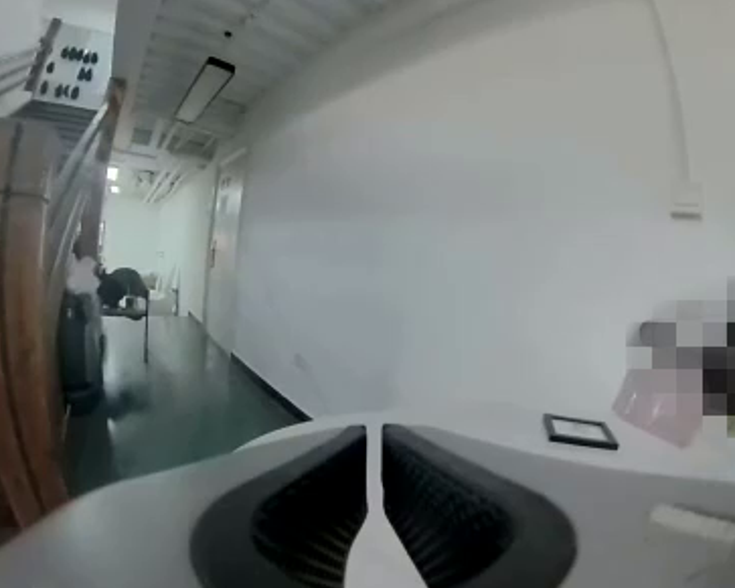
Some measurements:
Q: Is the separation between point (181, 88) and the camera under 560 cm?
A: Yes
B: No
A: A
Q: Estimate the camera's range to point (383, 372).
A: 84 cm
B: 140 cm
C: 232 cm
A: B
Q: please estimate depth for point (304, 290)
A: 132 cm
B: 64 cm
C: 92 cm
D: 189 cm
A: D
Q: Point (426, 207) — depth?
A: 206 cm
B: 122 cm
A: B
